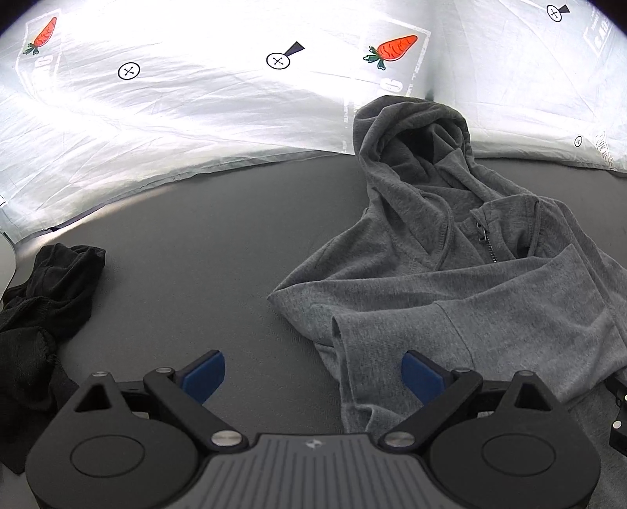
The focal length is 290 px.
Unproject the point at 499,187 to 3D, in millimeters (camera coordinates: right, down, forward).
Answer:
(214, -111, 270)

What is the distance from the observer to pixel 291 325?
0.693ft

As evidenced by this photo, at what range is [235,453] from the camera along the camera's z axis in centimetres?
5.4

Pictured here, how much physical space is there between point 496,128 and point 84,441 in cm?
53.0

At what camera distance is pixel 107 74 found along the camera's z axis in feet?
0.722

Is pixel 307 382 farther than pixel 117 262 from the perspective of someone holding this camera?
No

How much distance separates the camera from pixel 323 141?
1.111 ft

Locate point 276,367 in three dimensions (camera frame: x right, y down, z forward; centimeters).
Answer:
(-2.4, 5.7, 19.2)

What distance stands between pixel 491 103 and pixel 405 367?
403 mm

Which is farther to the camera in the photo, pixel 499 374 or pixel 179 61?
pixel 179 61

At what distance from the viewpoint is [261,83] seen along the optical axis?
285mm

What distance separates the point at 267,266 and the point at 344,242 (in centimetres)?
7.0

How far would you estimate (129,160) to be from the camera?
1.096 feet

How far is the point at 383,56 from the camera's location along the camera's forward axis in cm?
25.9

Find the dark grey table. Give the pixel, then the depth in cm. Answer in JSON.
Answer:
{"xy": [204, 243], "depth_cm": 27.9}

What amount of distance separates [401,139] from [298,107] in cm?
13.1

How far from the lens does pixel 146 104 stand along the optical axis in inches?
10.38

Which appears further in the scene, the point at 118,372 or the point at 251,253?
the point at 251,253

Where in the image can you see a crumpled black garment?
(43, 313)

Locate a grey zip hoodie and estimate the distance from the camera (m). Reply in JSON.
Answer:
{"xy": [490, 298], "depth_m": 0.183}
